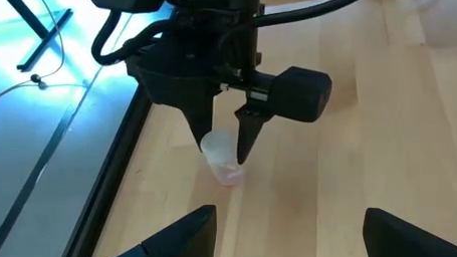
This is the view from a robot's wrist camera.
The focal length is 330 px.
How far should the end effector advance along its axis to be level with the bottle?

Roughly 22.3cm.

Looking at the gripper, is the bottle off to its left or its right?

Left.

